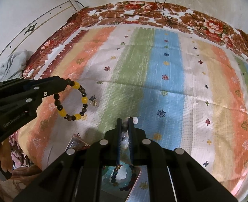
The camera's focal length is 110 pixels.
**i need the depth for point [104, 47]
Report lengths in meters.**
0.412 meters

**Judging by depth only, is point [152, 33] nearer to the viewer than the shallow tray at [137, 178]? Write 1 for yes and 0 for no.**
0

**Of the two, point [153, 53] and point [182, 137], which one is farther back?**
Point [153, 53]

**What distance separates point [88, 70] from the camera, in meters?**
0.356 meters

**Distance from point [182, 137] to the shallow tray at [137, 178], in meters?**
0.137 meters

